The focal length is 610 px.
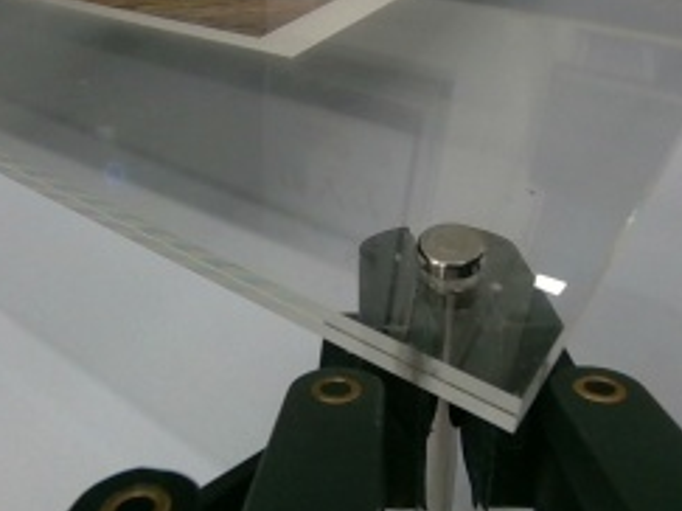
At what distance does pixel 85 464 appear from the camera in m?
0.139

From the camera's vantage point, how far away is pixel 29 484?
140 mm

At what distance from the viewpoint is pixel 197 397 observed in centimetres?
14.3

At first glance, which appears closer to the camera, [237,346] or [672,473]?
[672,473]

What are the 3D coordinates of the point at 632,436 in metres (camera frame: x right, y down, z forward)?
(0.030, 0.019, 0.061)

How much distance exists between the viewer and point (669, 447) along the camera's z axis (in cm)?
5.9

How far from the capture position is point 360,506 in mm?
54

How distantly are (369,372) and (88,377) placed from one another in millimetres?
103

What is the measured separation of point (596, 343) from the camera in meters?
0.127

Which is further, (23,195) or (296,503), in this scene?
(23,195)

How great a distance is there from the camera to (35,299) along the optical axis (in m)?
0.174

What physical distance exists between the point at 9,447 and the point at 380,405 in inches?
4.58

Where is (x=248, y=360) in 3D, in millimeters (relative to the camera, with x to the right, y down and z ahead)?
(-22, 25, 146)

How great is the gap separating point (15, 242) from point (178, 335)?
0.237 ft

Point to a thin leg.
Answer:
[436, 456]

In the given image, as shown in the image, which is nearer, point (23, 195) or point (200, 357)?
point (200, 357)

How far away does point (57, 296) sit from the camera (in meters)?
0.173
